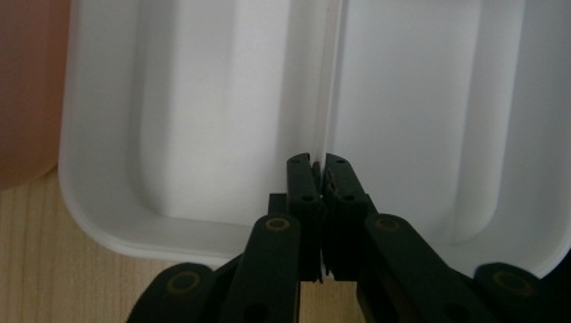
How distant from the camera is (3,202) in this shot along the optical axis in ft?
0.377

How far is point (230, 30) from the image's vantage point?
103 millimetres

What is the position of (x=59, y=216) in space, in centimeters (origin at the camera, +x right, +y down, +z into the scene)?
(-9.1, 2.2, 11.6)

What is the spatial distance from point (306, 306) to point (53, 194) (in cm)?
11.3

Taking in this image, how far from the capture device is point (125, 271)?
0.119 metres

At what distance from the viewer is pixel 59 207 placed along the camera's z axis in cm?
11.6

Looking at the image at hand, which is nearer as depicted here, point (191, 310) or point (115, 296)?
point (191, 310)

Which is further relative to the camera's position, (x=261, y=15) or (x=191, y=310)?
(x=261, y=15)

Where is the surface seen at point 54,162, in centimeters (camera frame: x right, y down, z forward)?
(-9.0, 0.0, 11.2)

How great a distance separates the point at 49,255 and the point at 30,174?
0.034 metres

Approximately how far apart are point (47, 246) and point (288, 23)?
128mm

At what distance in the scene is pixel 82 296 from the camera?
0.118 meters

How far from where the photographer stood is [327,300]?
0.407 feet

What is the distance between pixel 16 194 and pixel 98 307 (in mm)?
56

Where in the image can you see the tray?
(202, 135)

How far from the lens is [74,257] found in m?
0.117

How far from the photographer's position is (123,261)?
0.118 meters
